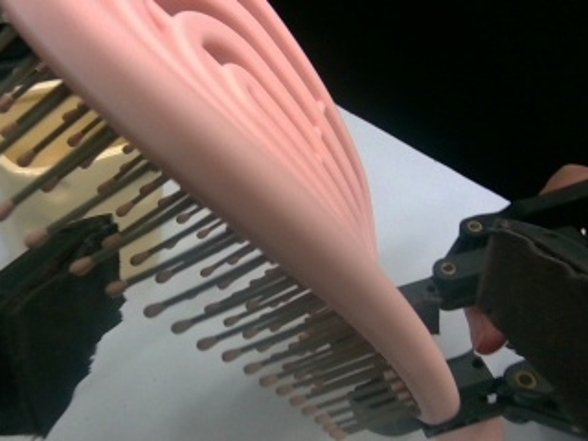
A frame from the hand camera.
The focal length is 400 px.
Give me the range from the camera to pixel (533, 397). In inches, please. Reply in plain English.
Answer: Pixel (533, 397) has a depth from the camera of 4.0 inches.
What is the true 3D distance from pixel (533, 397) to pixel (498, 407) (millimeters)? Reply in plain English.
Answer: distance from pixel (533, 397) to pixel (498, 407) is roughly 9 millimeters
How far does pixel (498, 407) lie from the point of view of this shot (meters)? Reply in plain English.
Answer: From the lens, pixel (498, 407) is about 0.108 meters away.
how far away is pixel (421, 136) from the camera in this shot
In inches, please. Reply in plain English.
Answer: The camera is separated from pixel (421, 136) by 37.5 inches.
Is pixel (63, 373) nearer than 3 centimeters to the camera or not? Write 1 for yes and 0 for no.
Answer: 0
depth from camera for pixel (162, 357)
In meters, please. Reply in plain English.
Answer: Pixel (162, 357) sits 0.233 meters from the camera.
